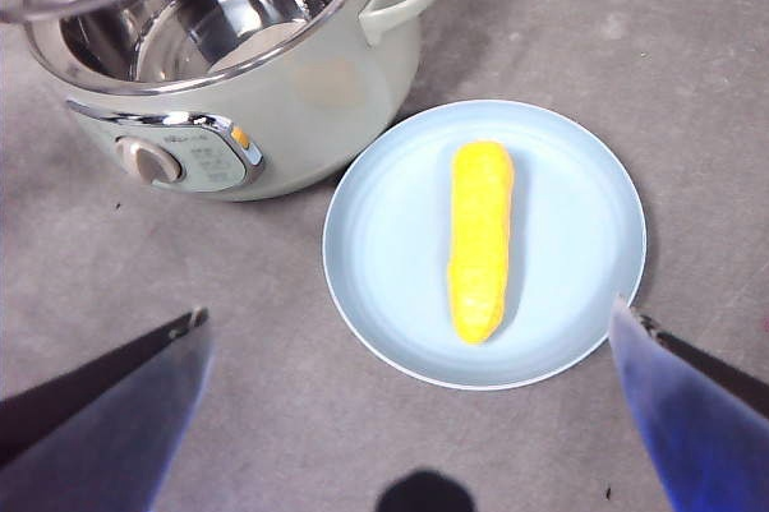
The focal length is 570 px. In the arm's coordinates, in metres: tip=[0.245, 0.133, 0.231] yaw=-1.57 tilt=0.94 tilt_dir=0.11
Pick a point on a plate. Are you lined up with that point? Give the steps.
Plate: pixel (381, 293)
Where the gripper would land if it went straight down: (466, 470)
Gap right in the picture ~ -0.050 m
Gap up in the picture ~ 0.104 m
Picture right, in the arm's axes = (cos(yaw), sin(yaw)) = (cos(-1.57), sin(-1.57)) = (0.001, -1.000)
Picture up, in the arm's axes = (-sin(yaw), cos(yaw)) = (1.000, 0.001)
Move = gap right * picture right + gap up * picture up = -0.050 * (0.001, -1.000) + 0.104 * (1.000, 0.001) = (0.104, 0.050) m
Goal = tip + move = (0.245, 0.133) + (0.104, 0.050) = (0.349, 0.183) m
Distance to move = sqrt(0.104**2 + 0.050**2) = 0.115 m
Lined up (within 0.02 m)? 0.115 >= 0.02, so no
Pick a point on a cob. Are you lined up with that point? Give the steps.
Cob: pixel (479, 240)
Where the gripper would land if it went straight down: (466, 470)
Gap right in the picture ~ 0.015 m
Gap up in the picture ~ 0.121 m
Picture right, in the arm's axes = (cos(yaw), sin(yaw)) = (cos(-1.57), sin(-1.57)) = (0.001, -1.000)
Picture up, in the arm's axes = (-sin(yaw), cos(yaw)) = (1.000, 0.001)
Move = gap right * picture right + gap up * picture up = 0.015 * (0.001, -1.000) + 0.121 * (1.000, 0.001) = (0.121, -0.015) m
Goal = tip + move = (0.245, 0.133) + (0.121, -0.015) = (0.366, 0.118) m
Distance to move = sqrt(0.121**2 + (-0.015)**2) = 0.122 m
Lined up (within 0.02 m)? 0.122 >= 0.02, so no
